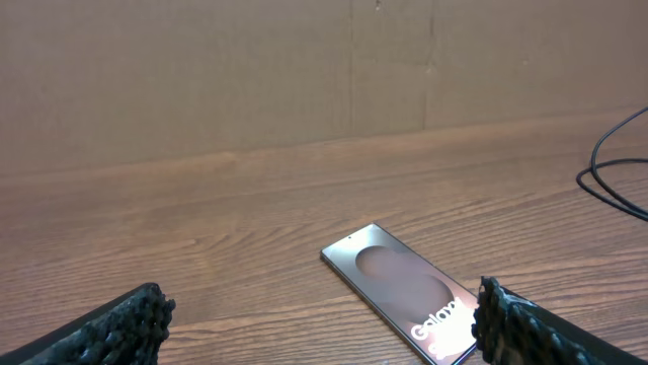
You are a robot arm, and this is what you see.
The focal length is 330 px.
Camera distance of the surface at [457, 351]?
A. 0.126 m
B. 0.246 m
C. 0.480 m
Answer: B
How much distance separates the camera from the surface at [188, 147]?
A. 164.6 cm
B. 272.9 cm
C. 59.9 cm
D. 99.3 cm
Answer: C
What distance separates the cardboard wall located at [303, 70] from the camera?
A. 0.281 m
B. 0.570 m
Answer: B
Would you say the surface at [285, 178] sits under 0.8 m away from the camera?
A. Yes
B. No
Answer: A
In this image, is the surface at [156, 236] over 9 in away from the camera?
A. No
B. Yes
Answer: B
